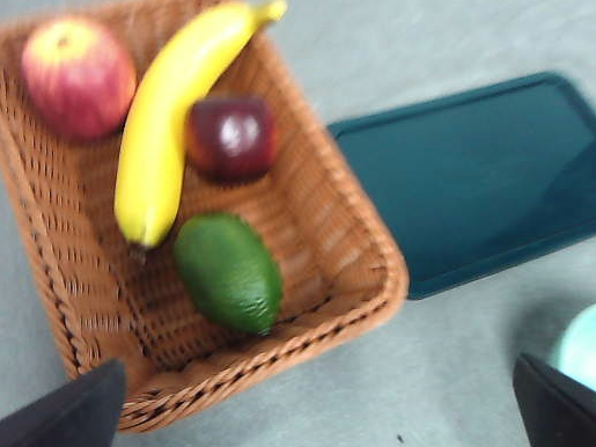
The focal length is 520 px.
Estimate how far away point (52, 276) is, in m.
0.290
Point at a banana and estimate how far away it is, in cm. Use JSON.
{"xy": [170, 111], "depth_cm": 35.8}
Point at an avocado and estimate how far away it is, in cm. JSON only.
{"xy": [228, 271], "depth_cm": 30.7}
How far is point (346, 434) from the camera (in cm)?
33.6
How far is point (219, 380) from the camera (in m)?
0.277
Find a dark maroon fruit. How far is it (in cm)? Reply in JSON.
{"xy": [230, 139], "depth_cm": 34.2}
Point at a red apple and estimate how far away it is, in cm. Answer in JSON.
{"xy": [78, 75], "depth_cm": 33.5}
